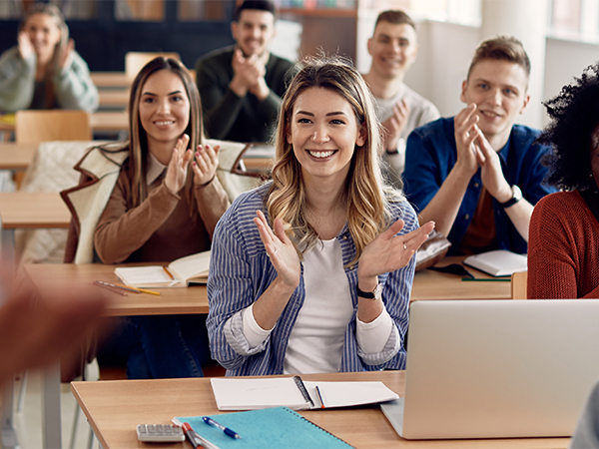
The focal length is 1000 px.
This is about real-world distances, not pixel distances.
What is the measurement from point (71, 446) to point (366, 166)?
1.19 metres

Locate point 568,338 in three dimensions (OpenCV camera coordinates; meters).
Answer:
(0.39, 0.17, 1.50)

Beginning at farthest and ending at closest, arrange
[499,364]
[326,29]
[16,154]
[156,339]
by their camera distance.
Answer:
[326,29] → [16,154] → [156,339] → [499,364]

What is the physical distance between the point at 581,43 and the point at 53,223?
3.93 meters

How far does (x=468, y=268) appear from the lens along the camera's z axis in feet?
9.41

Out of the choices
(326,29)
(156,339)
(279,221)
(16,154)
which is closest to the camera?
(279,221)

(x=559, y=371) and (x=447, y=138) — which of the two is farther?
(x=447, y=138)

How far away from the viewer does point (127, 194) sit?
115 inches

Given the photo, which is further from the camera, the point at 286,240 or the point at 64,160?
the point at 64,160

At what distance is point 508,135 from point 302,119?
3.54ft

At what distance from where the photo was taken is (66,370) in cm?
234

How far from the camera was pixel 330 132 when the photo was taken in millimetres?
2205

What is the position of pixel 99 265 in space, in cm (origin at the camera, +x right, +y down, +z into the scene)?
(-57, 12, 280)

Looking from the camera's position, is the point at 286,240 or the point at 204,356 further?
the point at 204,356

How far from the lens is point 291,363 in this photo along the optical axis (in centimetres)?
210

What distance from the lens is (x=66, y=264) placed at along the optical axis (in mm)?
2821

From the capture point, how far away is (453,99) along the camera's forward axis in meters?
8.62

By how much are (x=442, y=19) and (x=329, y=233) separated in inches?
298

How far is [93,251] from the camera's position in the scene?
290cm

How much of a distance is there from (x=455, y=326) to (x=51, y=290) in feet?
3.16

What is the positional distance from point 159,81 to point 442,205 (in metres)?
0.93

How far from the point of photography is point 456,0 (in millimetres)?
9188

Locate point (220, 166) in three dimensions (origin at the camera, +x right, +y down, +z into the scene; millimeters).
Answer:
(-241, -177, 3028)
